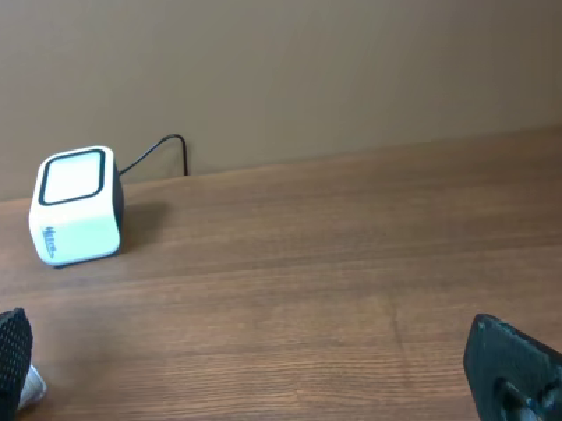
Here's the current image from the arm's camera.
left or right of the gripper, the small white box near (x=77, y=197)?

Confirmed: left.

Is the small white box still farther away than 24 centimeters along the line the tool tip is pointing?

yes

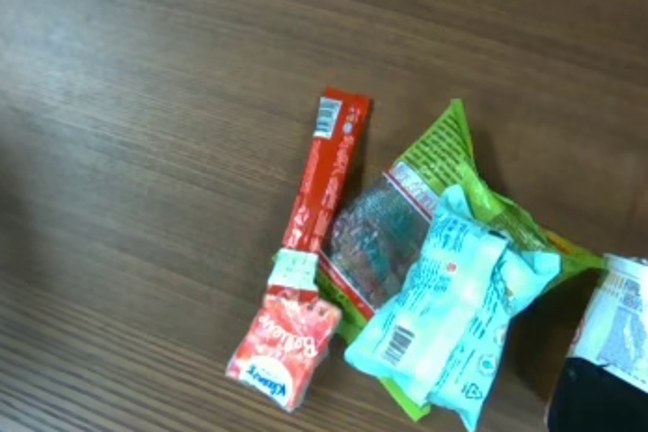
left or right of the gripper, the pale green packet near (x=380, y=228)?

Confirmed: right.

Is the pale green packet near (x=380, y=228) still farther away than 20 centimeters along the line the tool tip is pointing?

yes

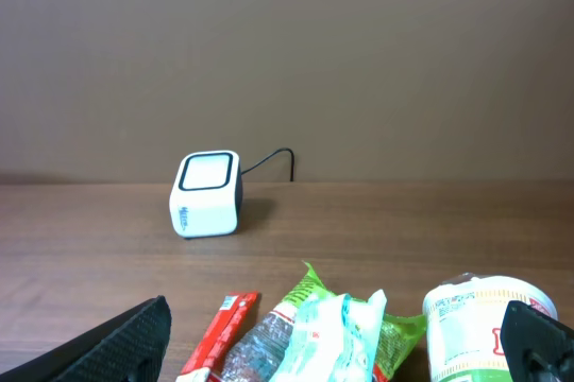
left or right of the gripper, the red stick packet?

Confirmed: left.

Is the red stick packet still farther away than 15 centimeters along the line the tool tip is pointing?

no

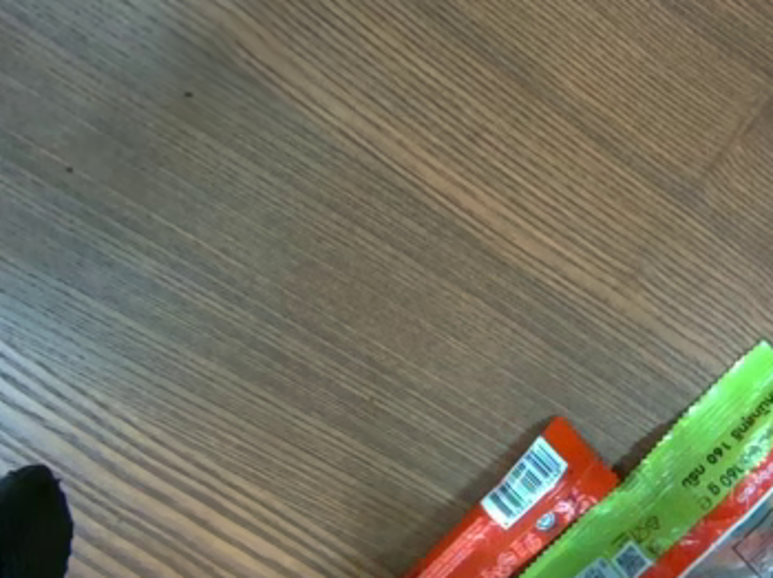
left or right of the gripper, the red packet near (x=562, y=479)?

Confirmed: right.

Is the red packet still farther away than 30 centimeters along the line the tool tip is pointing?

no

